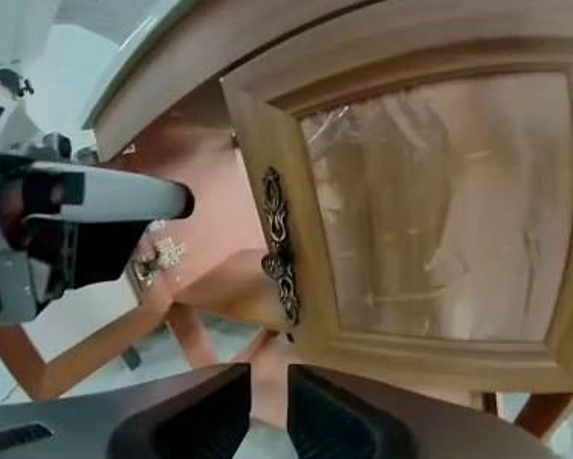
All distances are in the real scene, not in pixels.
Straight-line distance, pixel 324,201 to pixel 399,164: 0.056 m.
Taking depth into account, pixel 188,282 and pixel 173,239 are 0.091 m apart.
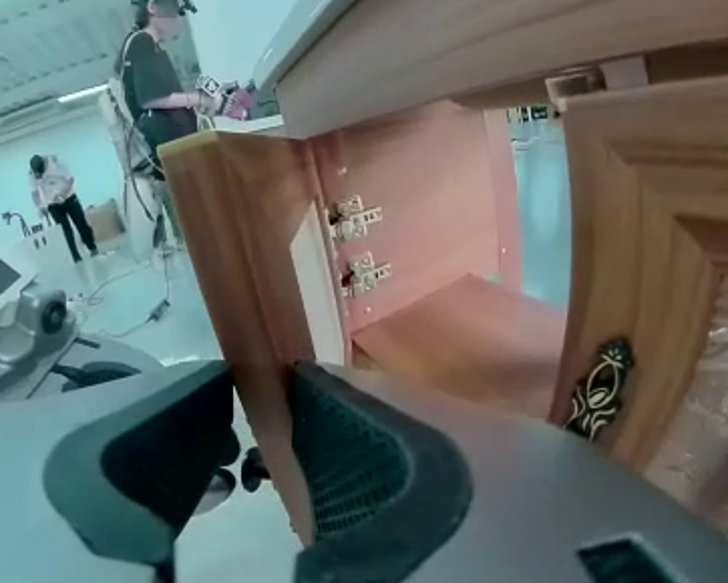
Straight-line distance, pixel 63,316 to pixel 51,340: 0.015 m.
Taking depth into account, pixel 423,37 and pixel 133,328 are 1.716 m apart.
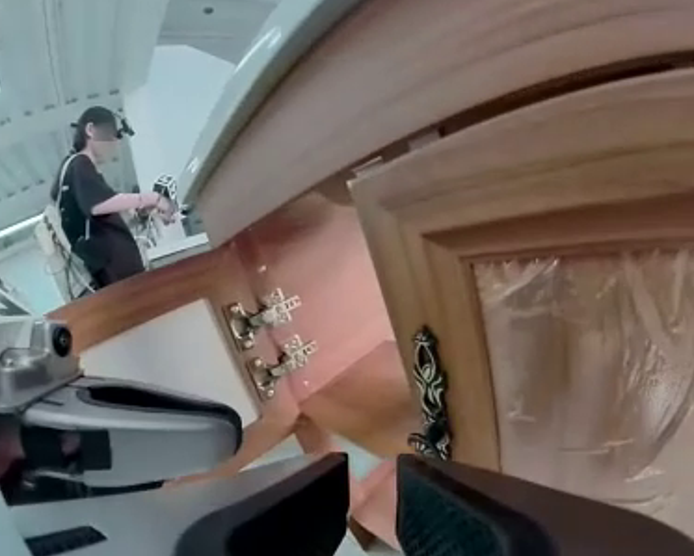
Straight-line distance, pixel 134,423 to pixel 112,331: 0.229 m.
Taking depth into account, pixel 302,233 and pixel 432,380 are 0.356 m apart.
